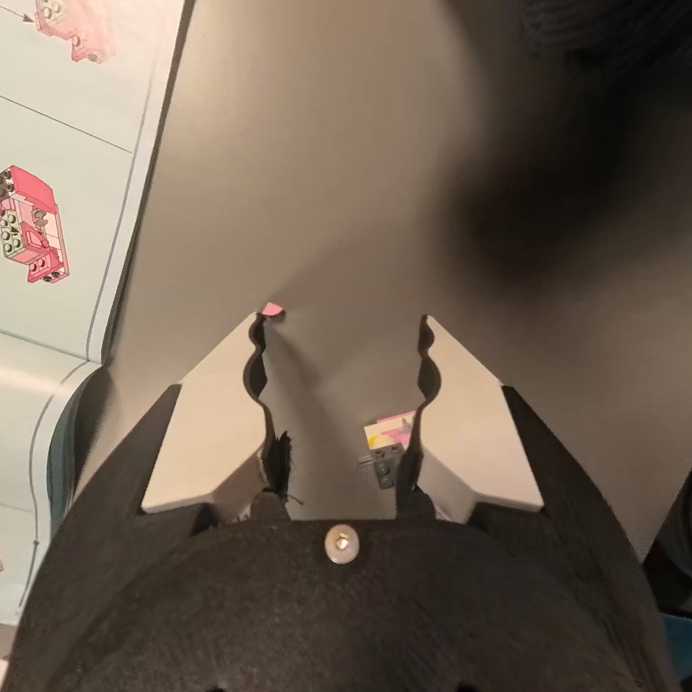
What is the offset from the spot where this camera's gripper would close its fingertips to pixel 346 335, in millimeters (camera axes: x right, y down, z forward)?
(0, 9, 4)

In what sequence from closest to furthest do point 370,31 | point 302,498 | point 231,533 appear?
1. point 231,533
2. point 370,31
3. point 302,498

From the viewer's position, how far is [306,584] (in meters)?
0.04

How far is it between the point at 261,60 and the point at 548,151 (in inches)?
5.43

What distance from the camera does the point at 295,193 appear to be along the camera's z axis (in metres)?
0.14

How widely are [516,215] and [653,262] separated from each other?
0.276 ft

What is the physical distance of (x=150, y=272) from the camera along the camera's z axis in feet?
0.46

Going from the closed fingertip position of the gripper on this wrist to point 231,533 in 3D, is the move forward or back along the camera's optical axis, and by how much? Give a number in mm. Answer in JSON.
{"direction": "back", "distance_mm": 101}

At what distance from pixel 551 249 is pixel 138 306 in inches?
8.41

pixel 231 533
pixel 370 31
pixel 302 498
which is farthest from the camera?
pixel 302 498

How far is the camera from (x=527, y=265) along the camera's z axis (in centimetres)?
15.4

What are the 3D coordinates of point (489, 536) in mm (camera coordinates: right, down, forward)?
(27, 36, 54)

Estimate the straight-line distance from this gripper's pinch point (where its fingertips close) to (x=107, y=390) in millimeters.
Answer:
132

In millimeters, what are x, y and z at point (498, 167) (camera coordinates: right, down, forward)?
(74, -87, 141)

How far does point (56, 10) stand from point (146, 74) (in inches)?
1.45

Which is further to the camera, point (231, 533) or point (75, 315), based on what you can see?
point (75, 315)

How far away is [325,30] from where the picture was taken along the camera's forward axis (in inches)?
4.84

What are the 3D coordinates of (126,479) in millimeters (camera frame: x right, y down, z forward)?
(-48, 29, 64)

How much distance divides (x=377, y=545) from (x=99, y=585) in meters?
0.05

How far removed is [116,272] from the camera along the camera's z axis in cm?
13.8

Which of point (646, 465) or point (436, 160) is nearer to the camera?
point (436, 160)

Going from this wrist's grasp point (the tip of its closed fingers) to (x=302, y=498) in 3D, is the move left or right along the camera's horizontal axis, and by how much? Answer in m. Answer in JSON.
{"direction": "left", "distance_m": 0.027}

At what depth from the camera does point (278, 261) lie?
144 mm

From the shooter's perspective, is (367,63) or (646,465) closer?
(367,63)

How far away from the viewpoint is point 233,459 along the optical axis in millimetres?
68

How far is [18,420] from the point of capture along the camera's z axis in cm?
13.0
